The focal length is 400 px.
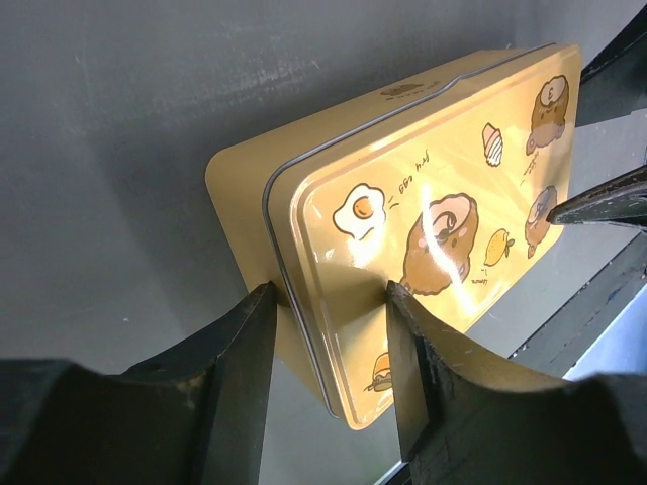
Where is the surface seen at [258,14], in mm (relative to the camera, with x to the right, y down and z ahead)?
(-27, -87, 148)

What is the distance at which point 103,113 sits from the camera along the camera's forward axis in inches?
5.09

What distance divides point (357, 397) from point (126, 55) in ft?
0.476

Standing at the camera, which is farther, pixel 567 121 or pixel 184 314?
pixel 567 121

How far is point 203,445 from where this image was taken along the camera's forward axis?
0.067 meters

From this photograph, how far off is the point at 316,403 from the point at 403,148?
0.171 metres

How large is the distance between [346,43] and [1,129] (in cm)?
13.2

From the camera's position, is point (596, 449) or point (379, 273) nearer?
point (596, 449)

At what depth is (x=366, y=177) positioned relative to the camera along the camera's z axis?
123mm

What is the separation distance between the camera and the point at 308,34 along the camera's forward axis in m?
0.163

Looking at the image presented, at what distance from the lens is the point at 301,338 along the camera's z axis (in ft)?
0.462

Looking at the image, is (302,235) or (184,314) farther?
(184,314)

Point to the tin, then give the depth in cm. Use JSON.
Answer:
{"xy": [434, 192], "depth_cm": 14.8}

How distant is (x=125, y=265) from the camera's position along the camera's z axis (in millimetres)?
148

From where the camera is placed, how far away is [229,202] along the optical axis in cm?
13.9

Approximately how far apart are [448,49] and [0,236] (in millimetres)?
216

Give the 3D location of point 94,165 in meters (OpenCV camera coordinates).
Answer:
(-0.079, -0.026, 0.132)

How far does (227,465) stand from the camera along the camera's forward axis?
3.21 inches
